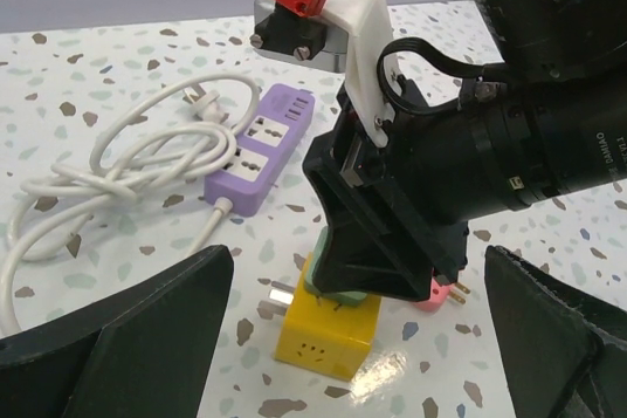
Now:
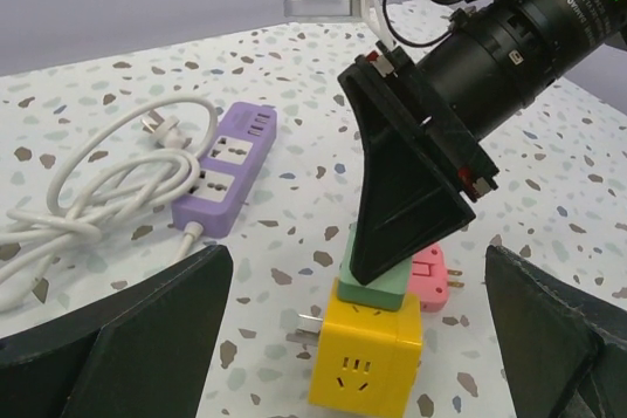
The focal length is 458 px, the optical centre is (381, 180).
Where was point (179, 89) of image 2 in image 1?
[221, 63]
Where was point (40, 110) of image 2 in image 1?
[87, 68]
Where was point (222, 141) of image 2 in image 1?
[260, 121]
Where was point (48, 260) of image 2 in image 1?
[84, 218]
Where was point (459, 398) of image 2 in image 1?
[463, 406]
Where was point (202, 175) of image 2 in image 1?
[238, 152]
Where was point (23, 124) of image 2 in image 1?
[70, 80]
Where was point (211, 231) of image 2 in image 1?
[239, 208]
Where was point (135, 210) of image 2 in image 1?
[170, 179]
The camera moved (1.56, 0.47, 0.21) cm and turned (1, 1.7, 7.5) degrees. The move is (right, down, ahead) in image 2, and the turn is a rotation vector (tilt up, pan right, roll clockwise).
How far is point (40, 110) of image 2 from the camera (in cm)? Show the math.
In image 1: (87, 68)
Lens distortion: small
Corrected for the turn = (87, 68) rotated by (-1, -1.7, -7.5) degrees = (57, 115)
Shift in x = 57 - 40 = 17 px
Pixels from centre = 57 - 381 = -324 px
Depth = (focal length * move right - pixels from centre * move ahead) / shift = (458 * 1.56 - (-324) * 0.21) / 17 = (714.48 - (-68.04)) / 17 = 782.52 / 17 = 46.0 cm
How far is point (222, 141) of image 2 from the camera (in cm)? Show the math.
In image 1: (260, 121)
Lens distortion: small
Corrected for the turn = (260, 121) rotated by (-1, -1.7, -7.5) degrees = (239, 146)
Shift in x = 239 - 222 = 17 px
Pixels from centre = 239 - 381 = -142 px
Depth = (focal length * move right - pixels from centre * move ahead) / shift = (458 * 1.56 - (-142) * 0.21) / 17 = (714.48 - (-29.82)) / 17 = 744.3 / 17 = 43.8 cm
